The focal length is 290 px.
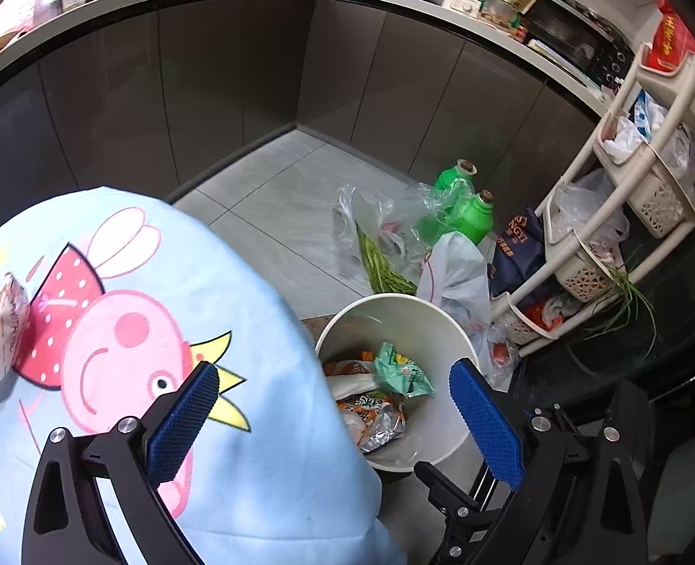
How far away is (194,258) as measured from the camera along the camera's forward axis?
0.194 m

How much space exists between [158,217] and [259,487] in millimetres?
219

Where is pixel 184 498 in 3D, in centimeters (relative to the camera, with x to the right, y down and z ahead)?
(-9.2, 12.4, 11.2)

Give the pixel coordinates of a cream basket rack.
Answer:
(627, 195)

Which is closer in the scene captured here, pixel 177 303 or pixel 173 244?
pixel 177 303

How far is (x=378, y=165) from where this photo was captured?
124.0 centimetres

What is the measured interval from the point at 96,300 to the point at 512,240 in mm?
935

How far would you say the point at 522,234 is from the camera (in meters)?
0.749

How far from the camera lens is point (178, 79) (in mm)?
587

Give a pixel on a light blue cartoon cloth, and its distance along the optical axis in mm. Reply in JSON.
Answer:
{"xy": [259, 327], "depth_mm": 179}

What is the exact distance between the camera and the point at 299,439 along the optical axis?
0.148 metres

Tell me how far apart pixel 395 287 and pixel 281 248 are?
0.382m

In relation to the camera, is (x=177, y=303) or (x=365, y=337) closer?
(x=177, y=303)

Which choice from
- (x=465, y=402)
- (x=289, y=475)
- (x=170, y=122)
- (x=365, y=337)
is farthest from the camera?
(x=170, y=122)

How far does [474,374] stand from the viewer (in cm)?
9.6

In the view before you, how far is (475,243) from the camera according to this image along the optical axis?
78.6 centimetres

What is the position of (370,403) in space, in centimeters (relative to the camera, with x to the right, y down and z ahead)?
(3.3, 16.8, 38.0)

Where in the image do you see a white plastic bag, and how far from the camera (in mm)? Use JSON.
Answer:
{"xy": [457, 270], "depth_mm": 765}

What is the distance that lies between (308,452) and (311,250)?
2.701 ft

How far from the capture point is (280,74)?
3.106 feet

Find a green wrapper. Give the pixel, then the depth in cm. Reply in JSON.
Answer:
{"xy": [398, 370], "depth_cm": 38.1}

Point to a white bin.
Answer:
(438, 306)
